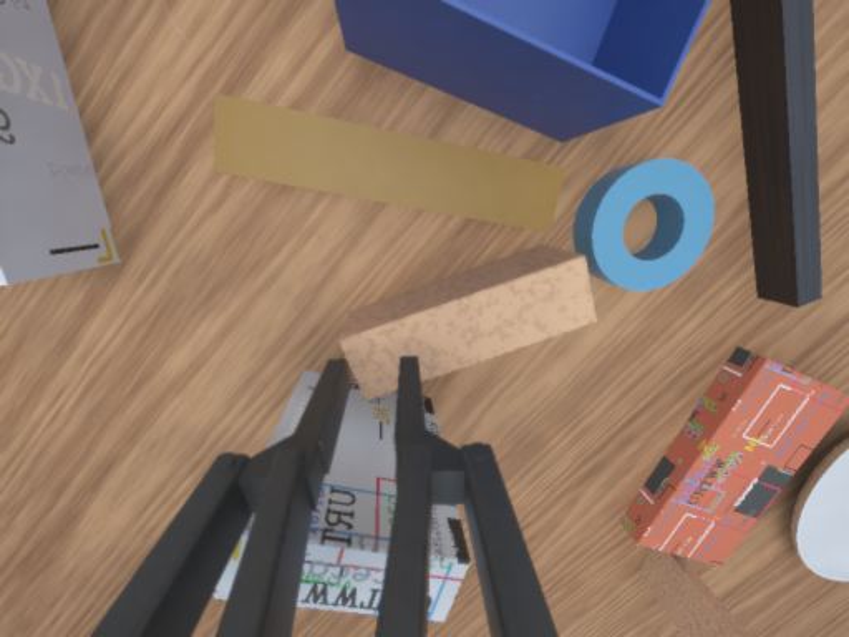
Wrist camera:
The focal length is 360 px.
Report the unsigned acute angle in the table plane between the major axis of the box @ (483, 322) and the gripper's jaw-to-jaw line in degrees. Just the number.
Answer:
16
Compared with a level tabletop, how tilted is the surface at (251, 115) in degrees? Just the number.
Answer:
0
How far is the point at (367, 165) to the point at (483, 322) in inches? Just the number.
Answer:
3.6
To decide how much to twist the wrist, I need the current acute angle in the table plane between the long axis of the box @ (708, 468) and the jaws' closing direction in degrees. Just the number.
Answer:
65
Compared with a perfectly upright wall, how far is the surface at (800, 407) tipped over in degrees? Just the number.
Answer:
90
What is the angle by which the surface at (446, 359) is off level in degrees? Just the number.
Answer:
0
